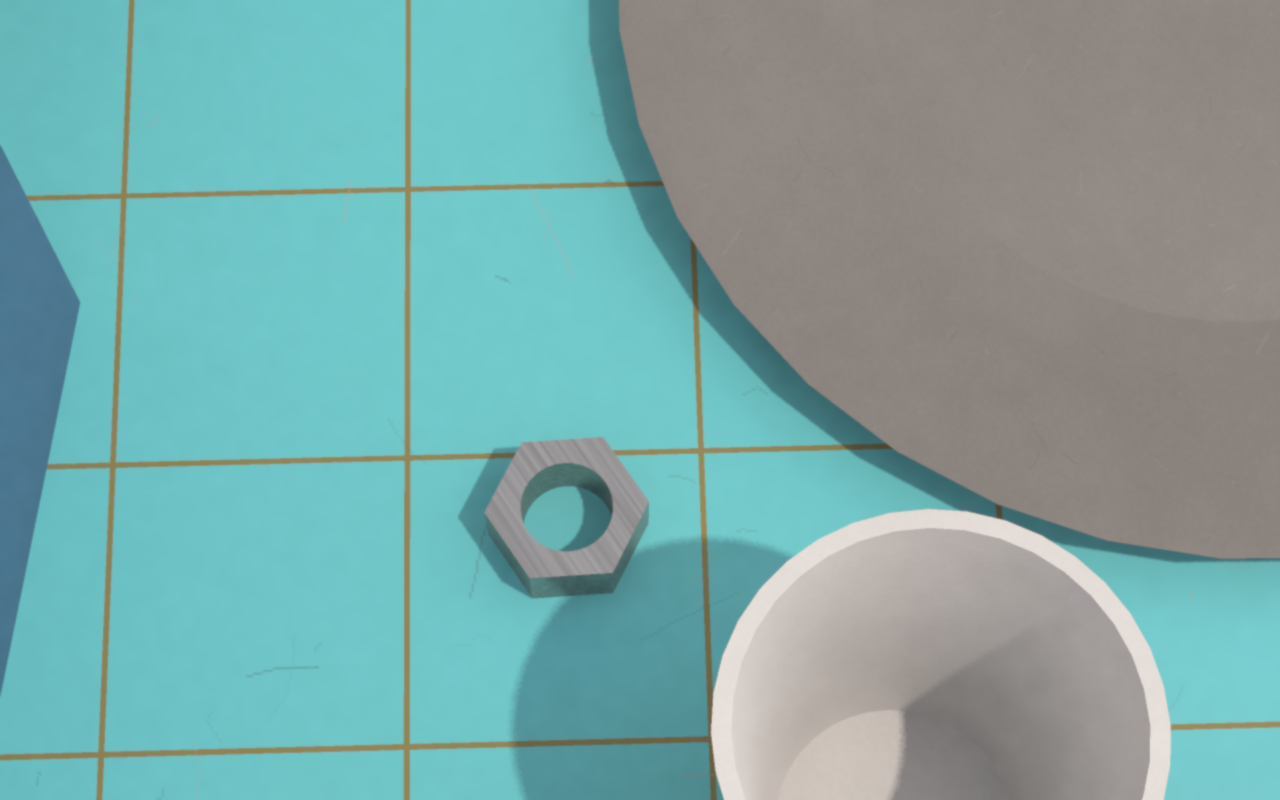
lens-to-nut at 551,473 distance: 49.7 centimetres.
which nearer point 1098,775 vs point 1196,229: Point 1098,775.
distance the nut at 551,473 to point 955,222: 9.2 centimetres.
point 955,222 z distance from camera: 51.9 centimetres.
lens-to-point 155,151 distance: 52.9 centimetres.
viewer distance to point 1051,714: 45.1 centimetres.
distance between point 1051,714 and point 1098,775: 2.0 centimetres.
